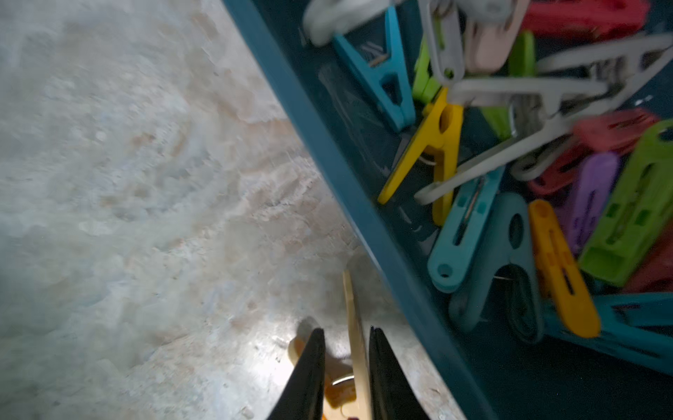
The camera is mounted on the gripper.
> Along the approach direction, how far must the gripper still advance to reach the green clothespin at (426,86)? Round it.
2 inches
> I need the distance from the fingertips to the light blue clothespin at (449,260). Round it.
2 inches
> Report the horizontal and vertical correction that brings the gripper in line with the green clothespin at (426,86). Round it.
right by 1 inch and up by 3 inches
